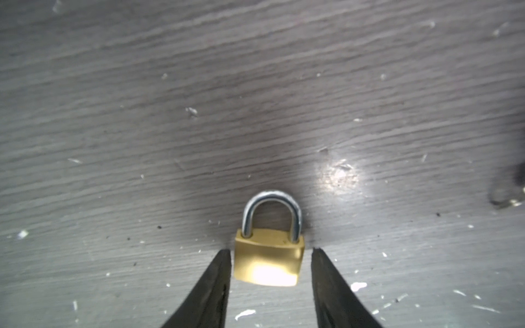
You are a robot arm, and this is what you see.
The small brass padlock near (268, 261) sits 9 centimeters from the camera.
